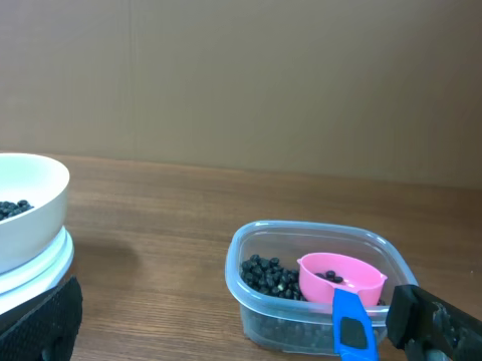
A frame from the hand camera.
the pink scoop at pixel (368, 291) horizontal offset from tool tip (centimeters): right: 10
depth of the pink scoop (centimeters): 26
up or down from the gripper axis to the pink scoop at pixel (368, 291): down
